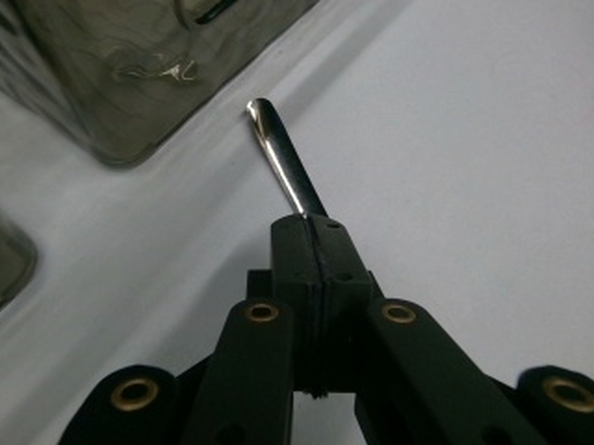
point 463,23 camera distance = 0.171 m.
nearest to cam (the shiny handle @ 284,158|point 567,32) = The shiny handle @ 284,158.
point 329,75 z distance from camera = 0.151 m.
